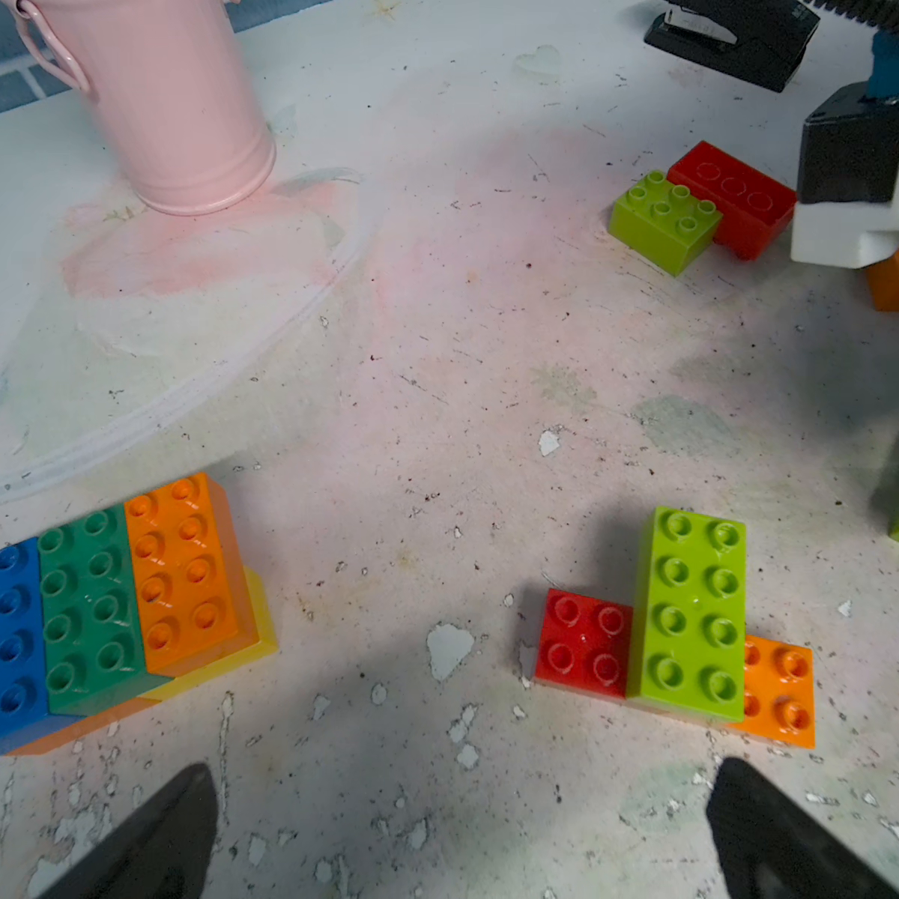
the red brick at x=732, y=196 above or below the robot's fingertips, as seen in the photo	above
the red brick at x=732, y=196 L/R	right
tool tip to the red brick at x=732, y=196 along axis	9.3 in
